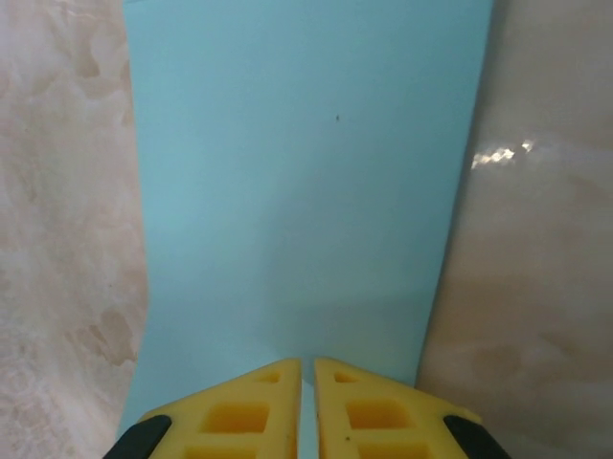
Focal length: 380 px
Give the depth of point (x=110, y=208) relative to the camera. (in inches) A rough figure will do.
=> ~5 in.
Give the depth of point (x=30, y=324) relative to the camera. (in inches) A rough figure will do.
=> ~9 in.
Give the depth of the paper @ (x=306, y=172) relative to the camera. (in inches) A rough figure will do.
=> ~3 in.
